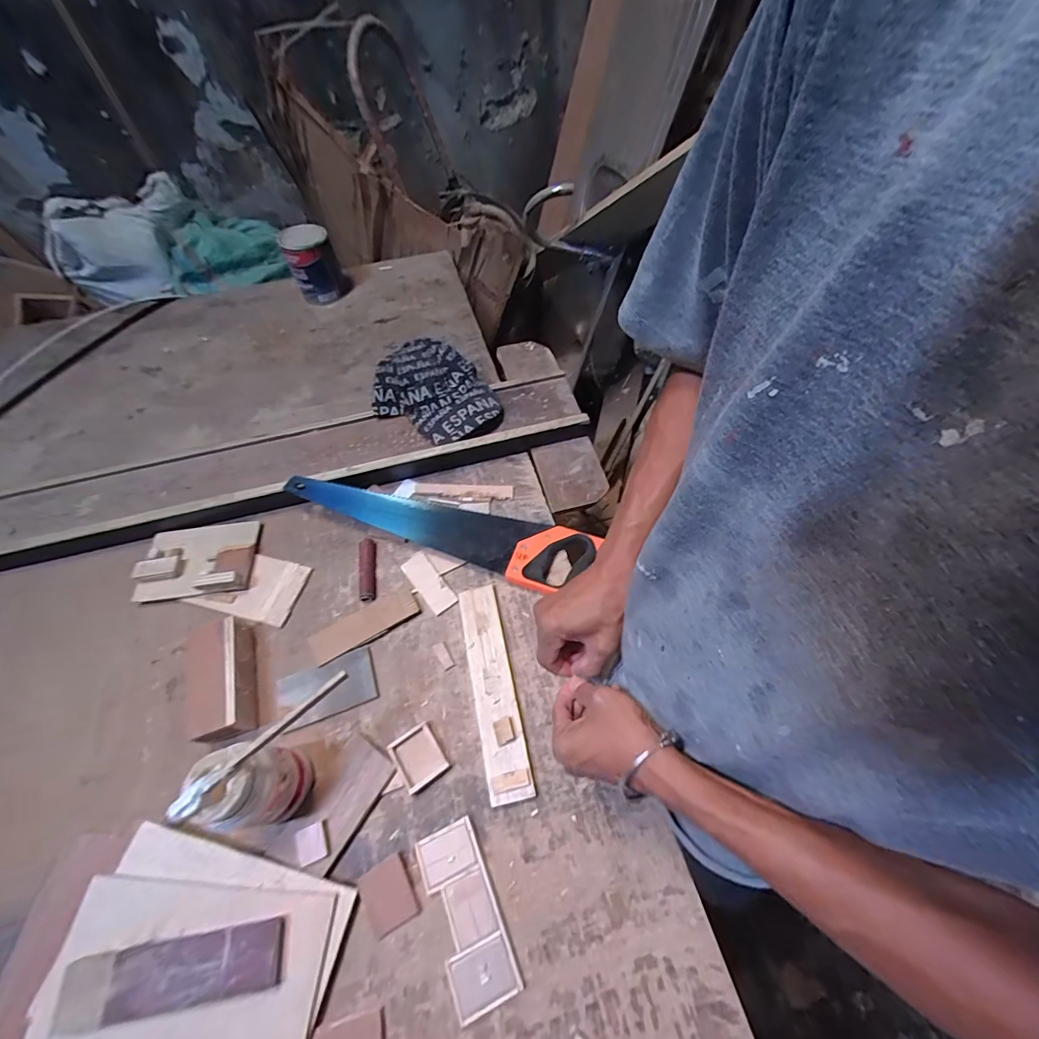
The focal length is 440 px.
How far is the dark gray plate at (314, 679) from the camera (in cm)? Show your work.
Edges: (278, 707), (374, 670)
Actual span: about 14.1 cm
Span in the image = sqrt((374 - 278)^2 + (707 - 670)^2) = 103 px
Depth = focal length * actual span / span in the image = 440 * 14.1 / 103 = 60.2 cm
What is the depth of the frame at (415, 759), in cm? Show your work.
Edges: (402, 734), (429, 785)
Actual span: about 7.1 cm
Span in the image = sqrt((429 - 402)^2 + (785 - 734)^2) = 58 px
Depth = focal length * actual span / span in the image = 440 * 7.1 / 58 = 53.9 cm
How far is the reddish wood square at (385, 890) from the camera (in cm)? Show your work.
Edges: (376, 864), (399, 927)
Actual span: about 7.2 cm
Span in the image = sqrt((399 - 376)^2 + (927 - 864)^2) = 67 px
Depth = focal length * actual span / span in the image = 440 * 7.2 / 67 = 47.3 cm
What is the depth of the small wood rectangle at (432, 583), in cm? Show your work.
Edges: (410, 558), (448, 609)
Actual span: about 9.7 cm
Span in the image = sqrt((448 - 410)^2 + (609 - 558)^2) = 64 px
Depth = focal length * actual span / span in the image = 440 * 9.7 / 64 = 66.7 cm
